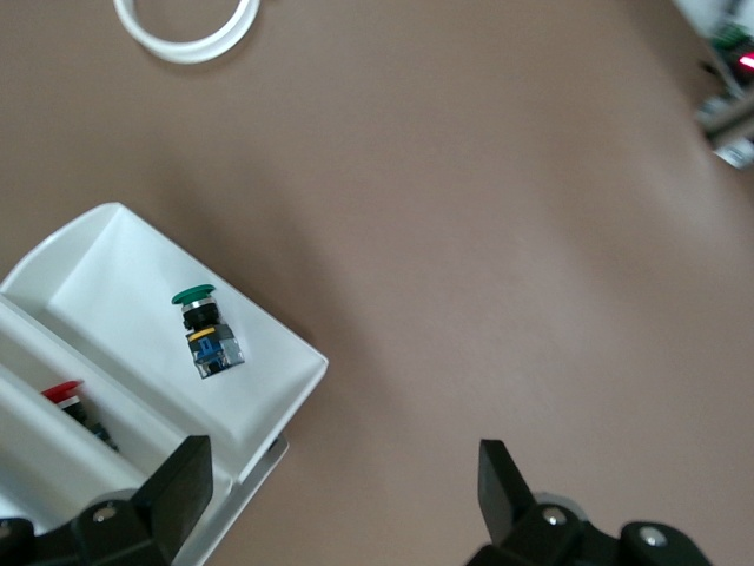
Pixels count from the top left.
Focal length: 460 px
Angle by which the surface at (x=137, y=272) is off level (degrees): 4
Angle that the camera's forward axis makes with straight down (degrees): 5
